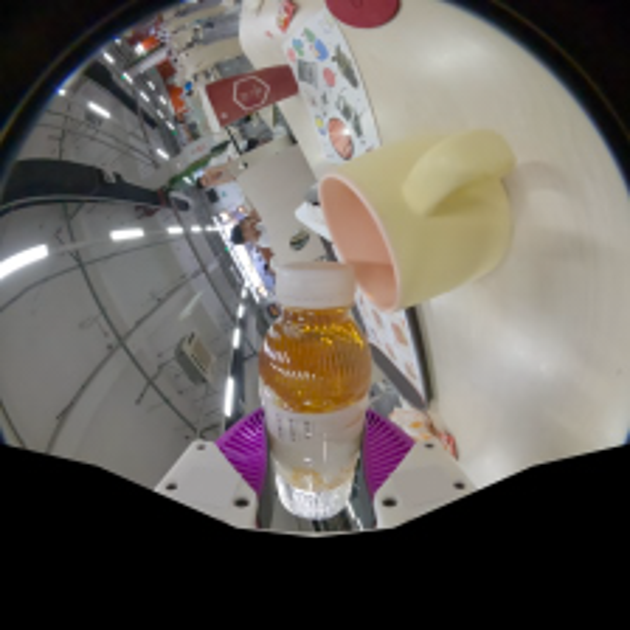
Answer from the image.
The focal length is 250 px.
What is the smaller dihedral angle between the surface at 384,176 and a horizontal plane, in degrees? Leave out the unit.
82
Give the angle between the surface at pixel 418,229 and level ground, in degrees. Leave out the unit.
82
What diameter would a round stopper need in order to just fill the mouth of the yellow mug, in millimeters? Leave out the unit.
78
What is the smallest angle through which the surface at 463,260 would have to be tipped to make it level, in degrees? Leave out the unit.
86
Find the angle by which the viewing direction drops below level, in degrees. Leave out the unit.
3
